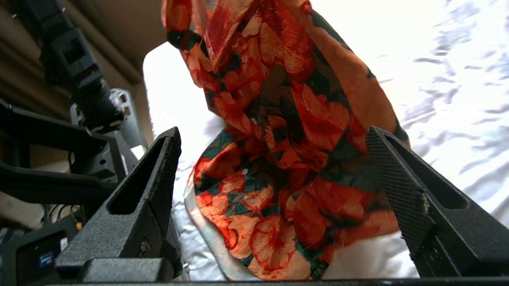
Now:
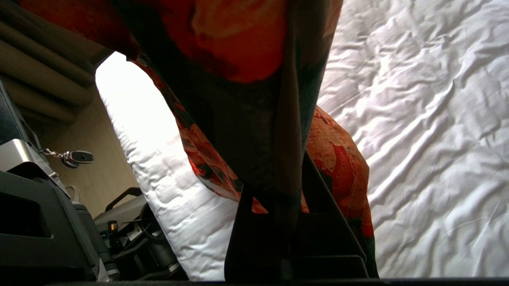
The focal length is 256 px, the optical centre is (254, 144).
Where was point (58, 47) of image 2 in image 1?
[117, 42]
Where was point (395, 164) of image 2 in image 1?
[483, 198]
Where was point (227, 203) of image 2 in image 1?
hidden
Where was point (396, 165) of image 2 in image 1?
[484, 200]
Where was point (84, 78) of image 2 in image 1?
[132, 75]
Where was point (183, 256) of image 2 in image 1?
[192, 264]
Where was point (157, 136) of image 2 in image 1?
[192, 124]
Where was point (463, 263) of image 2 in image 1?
out of view
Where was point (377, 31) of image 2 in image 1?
[460, 48]
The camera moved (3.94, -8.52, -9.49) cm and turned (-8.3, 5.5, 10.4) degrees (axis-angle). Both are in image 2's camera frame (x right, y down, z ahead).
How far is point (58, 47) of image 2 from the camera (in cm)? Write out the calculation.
Match in image 1: (117, 42)
Lens distortion: small
Without the rotation = (117, 42) rotated by (8.3, -5.5, -10.4) degrees = (50, 21)
Shift in y = 21 − 47 = -26 px
Pixels from centre = 21 − 144 = -123 px
Depth = (focal length × move down − pixels from centre × move ahead) ÷ shift = (256 × (-8.52) − (-123) × (-9.49)) ÷ (-26) = (-2181.12 − 1167.27) ÷ (-26) = -3348.39 ÷ (-26) = 128.8 cm
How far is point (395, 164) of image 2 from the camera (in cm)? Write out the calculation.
Match in image 1: (483, 198)
Lens distortion: too large to triangulate
Estimated depth ≈ 57.1 cm
